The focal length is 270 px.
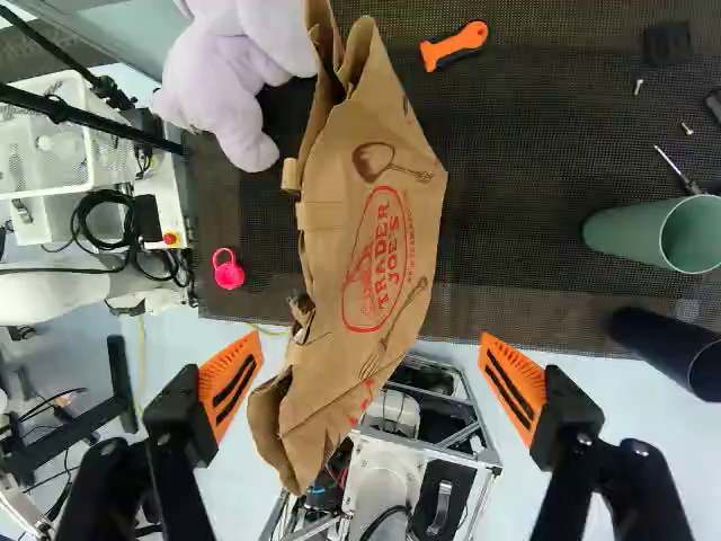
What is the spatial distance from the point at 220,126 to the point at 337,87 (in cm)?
33.0

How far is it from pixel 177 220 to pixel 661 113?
1.011 metres

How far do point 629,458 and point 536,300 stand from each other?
45.0 centimetres

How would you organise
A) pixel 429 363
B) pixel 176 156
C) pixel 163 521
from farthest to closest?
pixel 429 363, pixel 176 156, pixel 163 521

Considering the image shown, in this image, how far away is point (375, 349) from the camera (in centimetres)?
36.0

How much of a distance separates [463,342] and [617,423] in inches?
49.64

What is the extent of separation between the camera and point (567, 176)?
0.447 meters

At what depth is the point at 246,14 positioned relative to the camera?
1.011ft

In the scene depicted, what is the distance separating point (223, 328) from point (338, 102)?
1391 mm

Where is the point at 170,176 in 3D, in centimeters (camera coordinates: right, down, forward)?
(-50.7, -26.9, 67.4)

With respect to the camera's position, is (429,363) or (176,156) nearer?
(176,156)

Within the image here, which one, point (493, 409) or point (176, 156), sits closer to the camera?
point (176, 156)

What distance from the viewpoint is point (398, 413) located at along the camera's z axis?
77.8 cm

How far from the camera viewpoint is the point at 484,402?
1.251 meters

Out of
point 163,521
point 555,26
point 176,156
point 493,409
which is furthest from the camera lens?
point 493,409

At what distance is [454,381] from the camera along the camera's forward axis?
1145 millimetres

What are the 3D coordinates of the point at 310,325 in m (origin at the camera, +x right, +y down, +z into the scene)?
(-0.049, 0.034, 0.217)

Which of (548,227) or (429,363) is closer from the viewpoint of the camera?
(548,227)

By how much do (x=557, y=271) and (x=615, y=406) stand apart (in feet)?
3.879

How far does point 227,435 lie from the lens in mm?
1461

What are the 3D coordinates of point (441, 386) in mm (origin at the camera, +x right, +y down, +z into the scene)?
(287, 423, 1099)

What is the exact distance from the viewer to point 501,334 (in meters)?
0.512

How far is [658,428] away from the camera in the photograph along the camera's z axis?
1.169 meters
